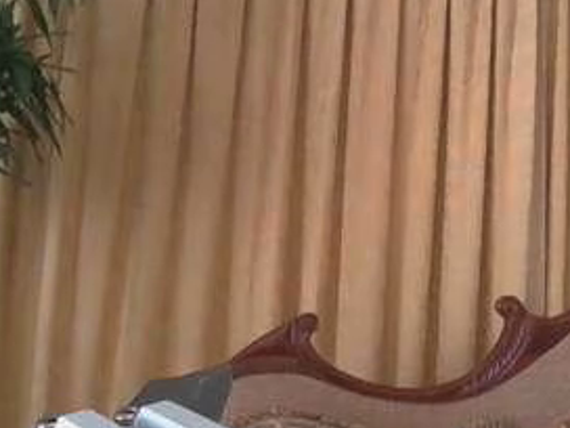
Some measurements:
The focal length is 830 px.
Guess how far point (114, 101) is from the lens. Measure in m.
Approximately 2.840 m.
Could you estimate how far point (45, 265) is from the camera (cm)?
It's about 279.5 cm away.
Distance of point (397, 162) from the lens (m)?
2.800 m from the camera.
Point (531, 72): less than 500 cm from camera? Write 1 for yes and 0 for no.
1
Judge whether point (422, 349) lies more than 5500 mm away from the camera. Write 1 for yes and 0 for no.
0
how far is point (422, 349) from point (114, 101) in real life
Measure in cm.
approx 132.5 cm
